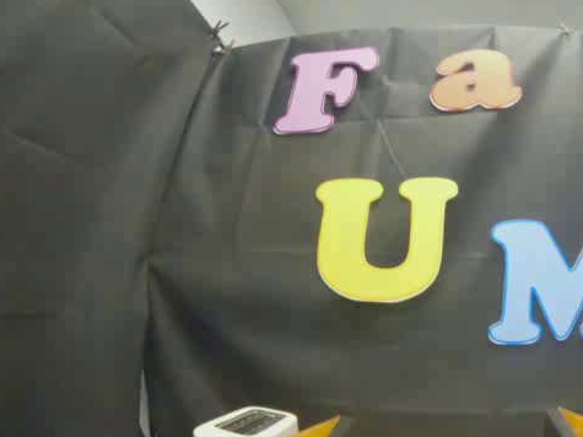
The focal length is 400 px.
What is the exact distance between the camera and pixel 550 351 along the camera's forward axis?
2.231ft

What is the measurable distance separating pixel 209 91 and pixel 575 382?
1525mm

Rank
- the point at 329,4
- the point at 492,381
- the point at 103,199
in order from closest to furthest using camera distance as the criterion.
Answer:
1. the point at 492,381
2. the point at 103,199
3. the point at 329,4

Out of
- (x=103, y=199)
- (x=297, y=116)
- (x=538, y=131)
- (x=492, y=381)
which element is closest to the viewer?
(x=492, y=381)

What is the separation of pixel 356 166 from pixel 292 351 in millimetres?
565

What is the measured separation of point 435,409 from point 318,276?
1.500 ft

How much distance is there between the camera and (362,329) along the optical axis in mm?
881

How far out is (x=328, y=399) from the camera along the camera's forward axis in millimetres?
869

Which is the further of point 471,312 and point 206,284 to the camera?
point 206,284

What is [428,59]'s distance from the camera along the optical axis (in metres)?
1.101

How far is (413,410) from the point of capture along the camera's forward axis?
779 mm

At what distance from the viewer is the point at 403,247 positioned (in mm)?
906

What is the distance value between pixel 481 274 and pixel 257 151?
75.2cm

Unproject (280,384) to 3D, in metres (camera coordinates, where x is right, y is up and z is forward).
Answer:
(-0.056, -0.468, 0.926)

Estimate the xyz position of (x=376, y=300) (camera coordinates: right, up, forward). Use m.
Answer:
(0.193, -0.218, 0.887)

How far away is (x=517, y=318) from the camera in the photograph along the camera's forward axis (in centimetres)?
74.0

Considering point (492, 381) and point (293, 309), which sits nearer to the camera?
point (492, 381)

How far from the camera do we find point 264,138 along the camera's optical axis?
1190mm

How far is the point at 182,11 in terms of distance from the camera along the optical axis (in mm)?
1308

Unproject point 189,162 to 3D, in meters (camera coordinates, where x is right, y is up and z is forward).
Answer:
(-0.339, 0.200, 1.238)

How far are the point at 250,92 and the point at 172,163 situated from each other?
1.226ft

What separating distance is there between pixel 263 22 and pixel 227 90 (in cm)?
169.1
